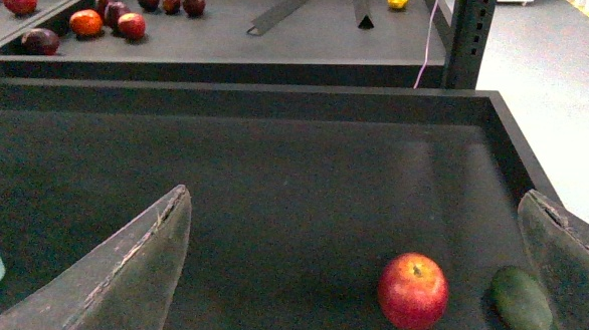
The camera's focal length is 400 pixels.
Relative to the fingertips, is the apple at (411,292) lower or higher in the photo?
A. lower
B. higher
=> A. lower
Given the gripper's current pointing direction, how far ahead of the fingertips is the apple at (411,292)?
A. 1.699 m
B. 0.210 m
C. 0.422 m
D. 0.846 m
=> B. 0.210 m
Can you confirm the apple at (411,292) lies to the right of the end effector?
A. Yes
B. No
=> A. Yes
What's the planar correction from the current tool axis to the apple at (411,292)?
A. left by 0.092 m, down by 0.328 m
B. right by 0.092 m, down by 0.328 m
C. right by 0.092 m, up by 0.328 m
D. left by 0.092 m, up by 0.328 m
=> B. right by 0.092 m, down by 0.328 m
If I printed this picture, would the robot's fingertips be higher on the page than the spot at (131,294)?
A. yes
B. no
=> A. yes
